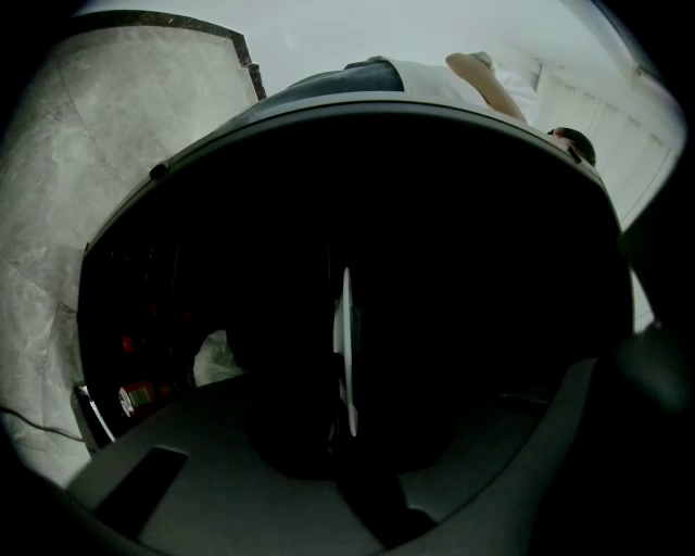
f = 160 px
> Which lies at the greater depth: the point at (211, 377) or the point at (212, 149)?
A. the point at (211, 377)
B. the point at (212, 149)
A
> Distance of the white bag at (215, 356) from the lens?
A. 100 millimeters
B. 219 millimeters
B
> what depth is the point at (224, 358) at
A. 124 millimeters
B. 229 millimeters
B
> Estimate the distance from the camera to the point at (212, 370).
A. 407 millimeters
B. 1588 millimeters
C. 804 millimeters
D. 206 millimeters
D
